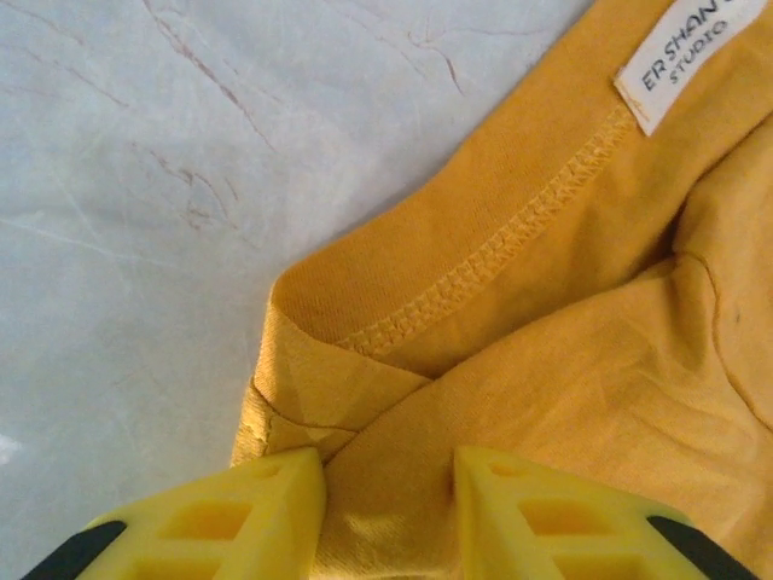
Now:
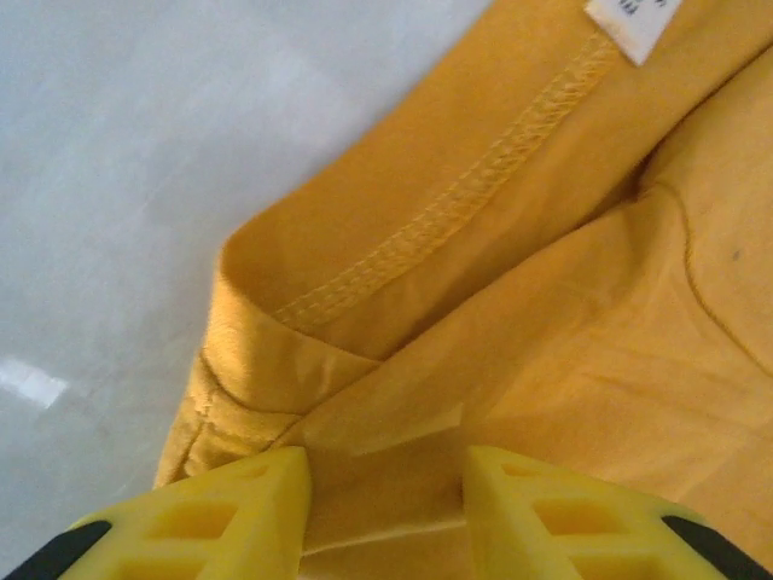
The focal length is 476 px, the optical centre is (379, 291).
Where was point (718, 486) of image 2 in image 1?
out of view
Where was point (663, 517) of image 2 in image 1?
on the gripper
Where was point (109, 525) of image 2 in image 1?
on the gripper
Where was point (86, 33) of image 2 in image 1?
out of view
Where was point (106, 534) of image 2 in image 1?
on the gripper
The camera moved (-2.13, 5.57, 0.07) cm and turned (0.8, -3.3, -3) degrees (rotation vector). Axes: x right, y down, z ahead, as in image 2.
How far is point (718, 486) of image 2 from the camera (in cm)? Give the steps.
Same point in image 1: out of view, so can't triangulate
Depth ≈ 13.3 cm
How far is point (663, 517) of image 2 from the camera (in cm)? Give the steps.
Same point in image 1: it moves with the camera, so can't triangulate
Depth ≈ 6.3 cm
